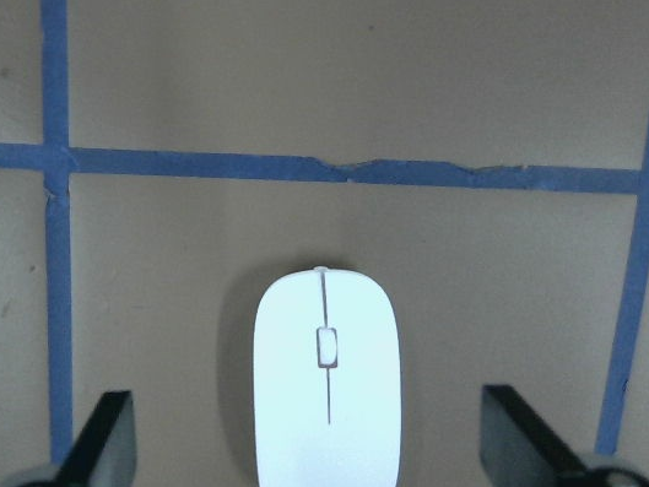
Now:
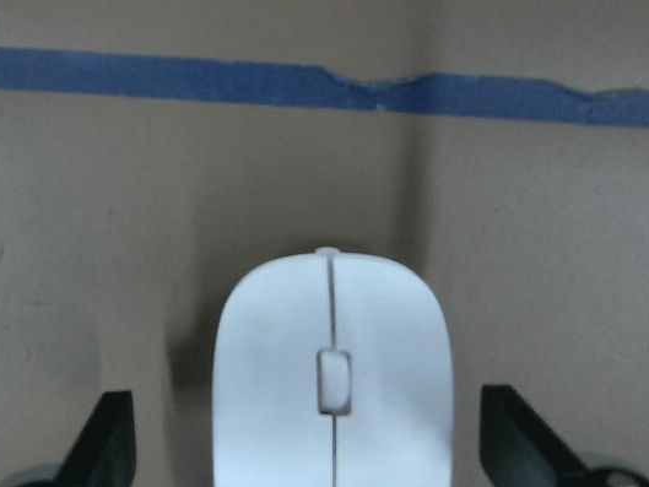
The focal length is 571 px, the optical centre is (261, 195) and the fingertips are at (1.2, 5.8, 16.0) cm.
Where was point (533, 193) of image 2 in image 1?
[445, 231]
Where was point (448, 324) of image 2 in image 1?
[395, 313]
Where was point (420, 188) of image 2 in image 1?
[375, 229]
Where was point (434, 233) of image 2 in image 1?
[386, 257]
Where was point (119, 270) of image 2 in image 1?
[190, 284]
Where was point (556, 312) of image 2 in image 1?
[464, 305]
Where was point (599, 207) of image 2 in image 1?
[487, 239]
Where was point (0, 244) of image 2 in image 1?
[116, 270]
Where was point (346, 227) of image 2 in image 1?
[331, 254]
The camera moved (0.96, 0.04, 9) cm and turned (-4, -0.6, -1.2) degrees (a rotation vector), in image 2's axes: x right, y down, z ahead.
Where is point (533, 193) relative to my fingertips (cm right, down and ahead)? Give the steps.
Same point in image 1: (445, 231)
Lens distortion: small
Without the rotation = (445, 231) rotated by (4, 0.6, 1.2) degrees = (451, 195)
Shift in x = 451 - 533 = -82 px
Pixels from centre = 451 - 261 = 190 px
Depth = (focal length * move right - pixels from centre * move ahead) / shift = (571 * 0.96 - 190 * 9) / (-82) = (548.16 - 1710) / (-82) = -1161.84 / (-82) = 14.2 cm
Right of the camera = (x - centre x) * depth / focal length = (533 - 261) * 14.2 / 571 = 6.8 cm
Down from the camera = (y - centre y) * depth / focal length = (193 - 195) * 14.2 / 571 = 0.0 cm
Offset = (right, down, depth) - fingertips = (6.8, 0.0, 14.2) - (1.2, 5.8, 16.0) = (5.6, -5.8, -1.8) cm
Between the fingers? no
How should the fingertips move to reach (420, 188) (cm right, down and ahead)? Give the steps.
Same point in image 1: (375, 229)
Lens distortion: small
Without the rotation = (375, 229) rotated by (4, 0.6, 1.2) degrees = (381, 192)
Shift in x = 381 - 420 = -39 px
Pixels from centre = 381 - 261 = 120 px
Depth = (focal length * move right - pixels from centre * move ahead) / shift = (571 * 0.96 - 120 * 9) / (-39) = (548.16 - 1080) / (-39) = -531.84 / (-39) = 13.6 cm
Right of the camera = (x - centre x) * depth / focal length = (420 - 261) * 13.6 / 571 = 3.8 cm
Down from the camera = (y - centre y) * depth / focal length = (188 - 195) * 13.6 / 571 = -0.2 cm
Offset = (right, down, depth) - fingertips = (3.8, -0.2, 13.6) - (1.2, 5.8, 16.0) = (2.6, -6.0, -2.4) cm
Between the fingers? no
